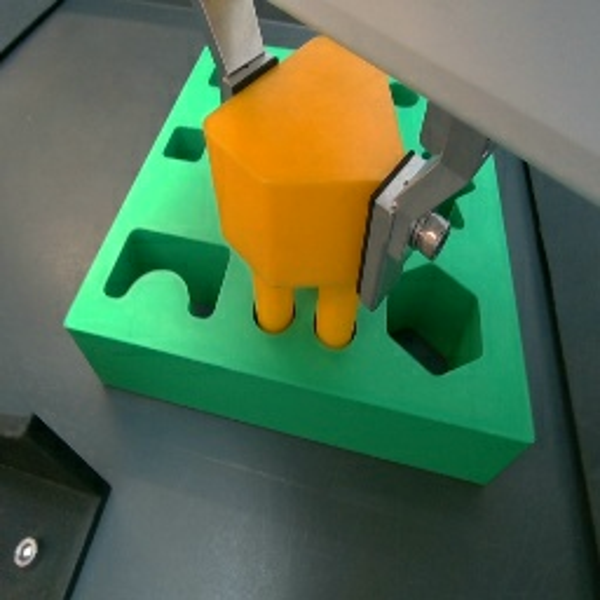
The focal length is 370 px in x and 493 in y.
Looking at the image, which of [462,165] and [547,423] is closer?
[462,165]

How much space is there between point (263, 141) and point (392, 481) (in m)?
0.151

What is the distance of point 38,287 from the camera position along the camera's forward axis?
25.5 cm

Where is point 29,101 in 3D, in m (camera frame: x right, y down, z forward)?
(-0.260, -0.146, 0.357)

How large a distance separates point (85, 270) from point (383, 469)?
0.226 meters

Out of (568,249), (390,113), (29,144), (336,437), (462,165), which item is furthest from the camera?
(29,144)

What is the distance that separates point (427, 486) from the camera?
198 millimetres

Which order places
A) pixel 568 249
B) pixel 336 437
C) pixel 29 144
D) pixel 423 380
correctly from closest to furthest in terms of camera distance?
pixel 423 380 < pixel 336 437 < pixel 568 249 < pixel 29 144

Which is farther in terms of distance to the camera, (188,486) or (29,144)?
(29,144)

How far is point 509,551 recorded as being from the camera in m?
0.183

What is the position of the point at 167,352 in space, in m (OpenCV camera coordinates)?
(-0.061, 0.019, 0.177)

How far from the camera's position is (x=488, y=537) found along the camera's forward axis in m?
0.186

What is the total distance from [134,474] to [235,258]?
0.343 ft

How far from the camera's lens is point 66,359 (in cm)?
23.0

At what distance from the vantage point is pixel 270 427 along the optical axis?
0.207m

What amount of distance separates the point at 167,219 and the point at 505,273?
19.4 centimetres

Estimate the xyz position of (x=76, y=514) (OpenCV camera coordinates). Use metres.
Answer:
(-0.111, 0.082, 0.185)

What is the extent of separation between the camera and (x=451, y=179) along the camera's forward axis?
0.322 feet

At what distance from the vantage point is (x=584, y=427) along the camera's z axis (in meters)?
0.201

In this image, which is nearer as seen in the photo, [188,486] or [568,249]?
[188,486]

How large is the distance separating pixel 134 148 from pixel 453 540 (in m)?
0.327

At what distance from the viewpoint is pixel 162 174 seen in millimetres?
234

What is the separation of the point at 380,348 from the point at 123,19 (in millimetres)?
447
